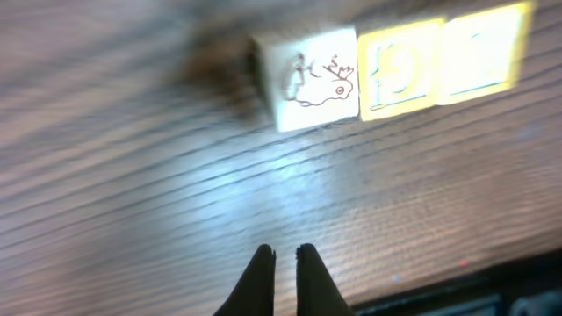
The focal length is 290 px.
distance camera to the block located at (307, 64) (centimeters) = 9.3
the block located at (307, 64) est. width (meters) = 0.032
